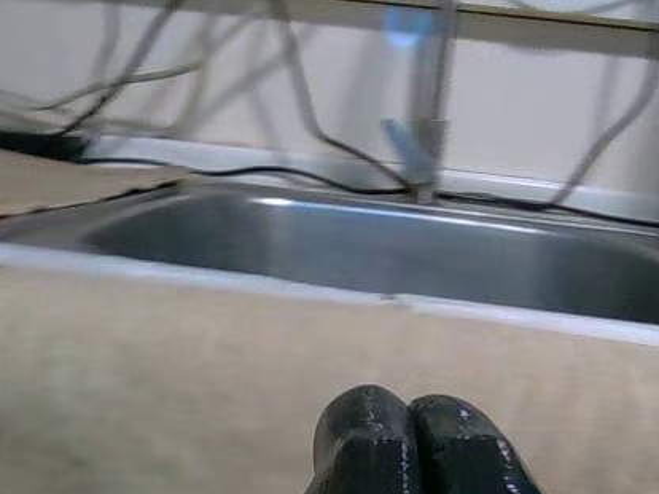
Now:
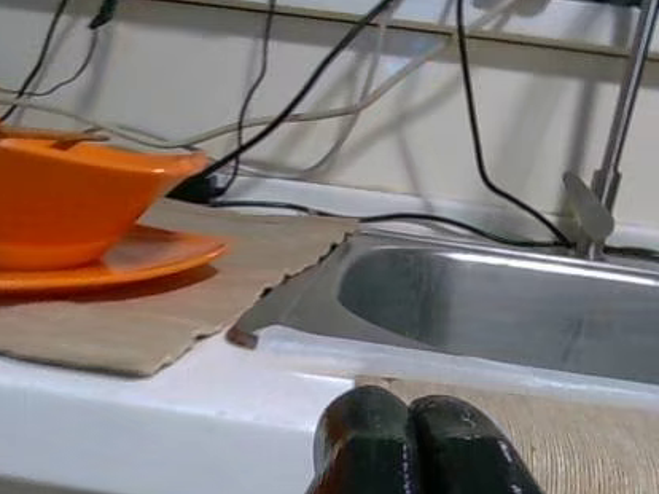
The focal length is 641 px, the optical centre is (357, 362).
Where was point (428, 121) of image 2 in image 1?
[277, 77]
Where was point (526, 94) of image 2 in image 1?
[362, 49]
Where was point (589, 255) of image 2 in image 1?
[420, 199]
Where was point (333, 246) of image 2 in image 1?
[136, 190]
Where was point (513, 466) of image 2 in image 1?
on the gripper
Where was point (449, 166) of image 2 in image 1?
[300, 120]
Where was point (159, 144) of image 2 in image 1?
[29, 105]
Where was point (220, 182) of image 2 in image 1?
[84, 140]
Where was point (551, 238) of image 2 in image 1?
[395, 186]
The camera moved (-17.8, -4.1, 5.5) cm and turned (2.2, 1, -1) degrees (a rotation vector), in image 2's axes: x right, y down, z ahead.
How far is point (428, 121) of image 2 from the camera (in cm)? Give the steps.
Same point in image 1: (277, 77)
Lens distortion: small
Corrected for the turn = (277, 77) rotated by (-2.2, -1, 1) degrees = (272, 104)
Shift in x = 272 - 428 = -156 px
Pixels from centre = 272 - 357 = -85 px
Depth = (focal length * move right - pixels from centre * move ahead) / shift = (641 * (-17.8) - (-85) * 5.5) / (-156) = (-11409.8 - (-467.5)) / (-156) = -10942.3 / (-156) = 70.1 cm
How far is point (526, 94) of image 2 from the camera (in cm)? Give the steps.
Same point in image 1: (362, 49)
Lens distortion: small
Corrected for the turn = (362, 49) rotated by (-2.2, -1, 1) degrees = (356, 79)
Shift in x = 356 - 526 = -170 px
Pixels from centre = 356 - 357 = -1 px
Depth = (focal length * move right - pixels from centre * move ahead) / shift = (641 * (-17.8) - (-1) * 5.5) / (-170) = (-11409.8 - (-5.5)) / (-170) = -11404.3 / (-170) = 67.1 cm
